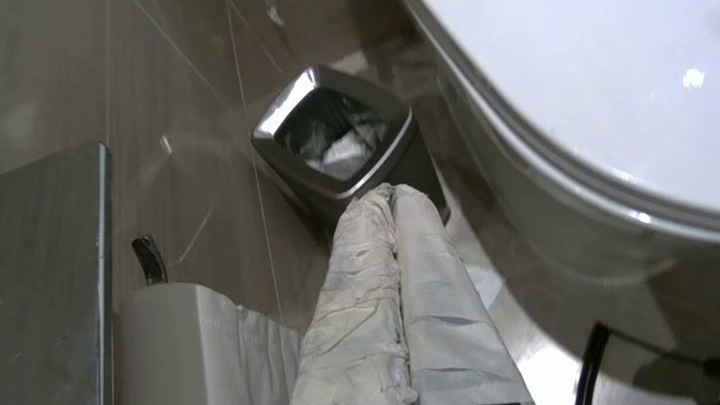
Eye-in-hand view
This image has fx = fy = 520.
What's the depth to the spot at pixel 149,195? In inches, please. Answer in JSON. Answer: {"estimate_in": 18.2}
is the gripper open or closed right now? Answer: it looks closed, with its two wrapped fingers pressed together.
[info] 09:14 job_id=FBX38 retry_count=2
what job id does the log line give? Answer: the job id is FBX38.
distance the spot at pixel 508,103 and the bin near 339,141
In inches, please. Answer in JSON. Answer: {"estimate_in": 15.7}
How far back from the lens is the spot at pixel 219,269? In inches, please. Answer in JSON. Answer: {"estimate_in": 20.9}
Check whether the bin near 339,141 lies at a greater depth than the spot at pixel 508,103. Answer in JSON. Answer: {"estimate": true}
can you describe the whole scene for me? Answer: two fingers wrapped in pale, wrinkled material reach toward a dark bin with a shiny rim and some white stuff inside. there's a glossy white surface with a metallic edge on the right, and brown panels with thin light lines on the left. a pale roll-like object sits near the bottom left, and a dark cable-like thing shows at the bottom right.
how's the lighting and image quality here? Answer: dim and a bit soft, with some bright glare
